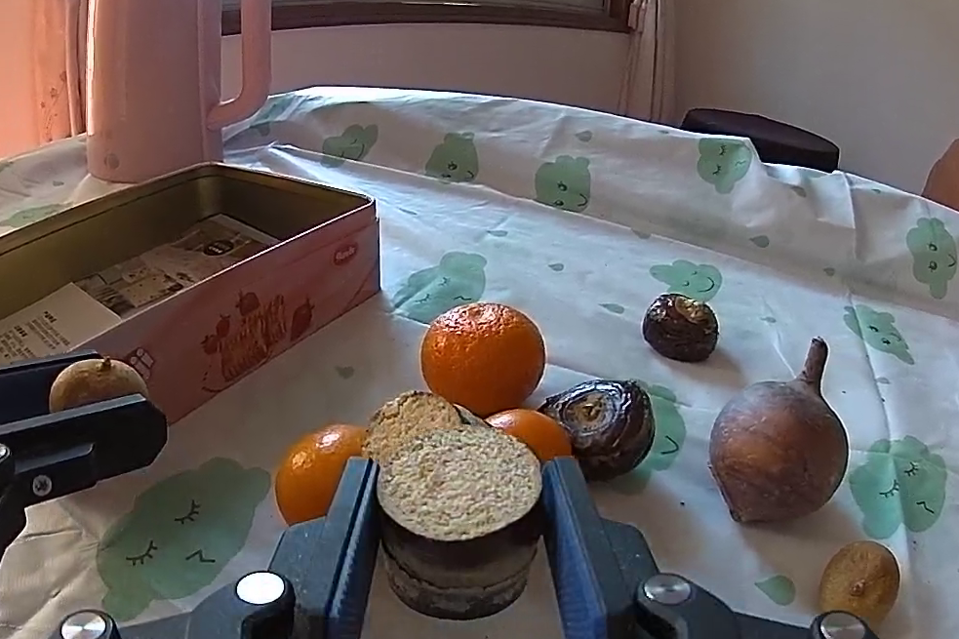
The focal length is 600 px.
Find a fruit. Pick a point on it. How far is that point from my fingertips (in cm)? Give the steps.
Where the fingertips would meet: pixel (461, 484), depth ≈ 12.9 cm
Fruit: pixel (485, 357), depth ≈ 21.2 cm
Ahead = object depth - fingertip depth = 21.2 - 12.9 = 8.3 cm
Right of the fingertips ≈ 0.9 cm
Down from the fingertips ≈ -2.3 cm
Straight-line distance = √(ahead² + right² + down²) = √(8.3² + 0.9² + (-2.3)²) = 8.7 cm
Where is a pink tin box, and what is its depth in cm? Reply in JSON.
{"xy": [219, 243], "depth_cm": 34.7}
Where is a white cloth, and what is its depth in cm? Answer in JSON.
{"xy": [945, 481], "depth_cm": 18.2}
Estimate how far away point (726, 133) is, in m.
1.780
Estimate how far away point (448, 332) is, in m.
0.222
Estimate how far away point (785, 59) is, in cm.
200.1
